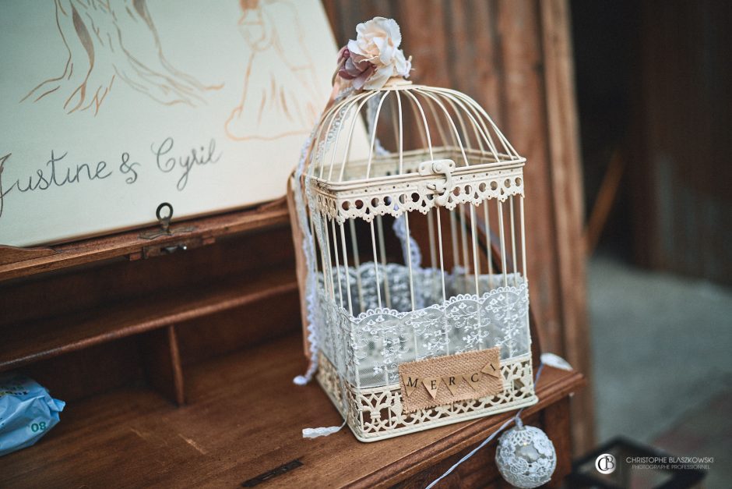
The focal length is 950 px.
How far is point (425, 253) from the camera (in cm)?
94.7
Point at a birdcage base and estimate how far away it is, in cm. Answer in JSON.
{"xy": [390, 412], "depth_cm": 77.8}
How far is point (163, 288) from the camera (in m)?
0.94
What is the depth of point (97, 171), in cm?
83.0
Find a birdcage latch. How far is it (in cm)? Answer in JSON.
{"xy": [439, 186], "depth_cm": 75.7}
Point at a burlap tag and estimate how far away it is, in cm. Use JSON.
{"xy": [440, 373], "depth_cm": 78.2}
